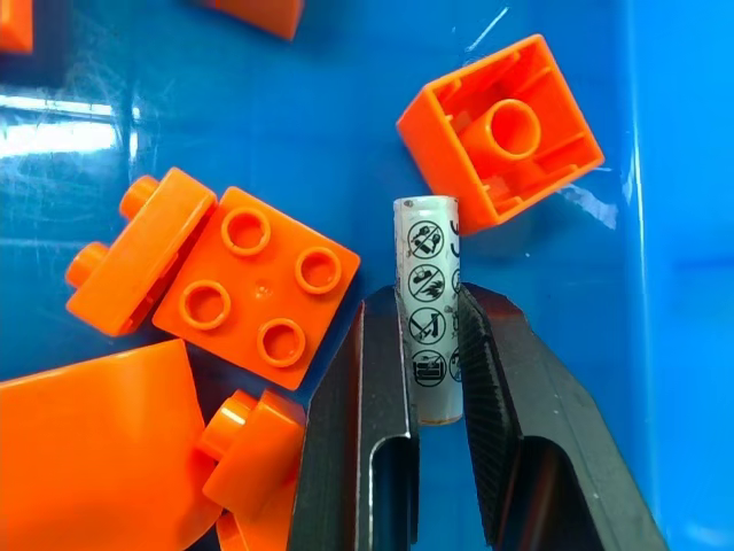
(1) Camera distance of the four-stud orange brick? Measure in millimeters.
Solution: 96mm
(2) If you stretched a string from the surface at (73,468) straight to the surface at (178,191), how long would it be? Measure in millimeters.
Solution: 53mm
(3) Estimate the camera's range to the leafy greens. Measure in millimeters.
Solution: I can't spot any leafy greens.
(4) From the camera, how far is the silver battery? Measure in millimeters.
Solution: 95mm
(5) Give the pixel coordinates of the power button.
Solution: I don't see any power button in this image.
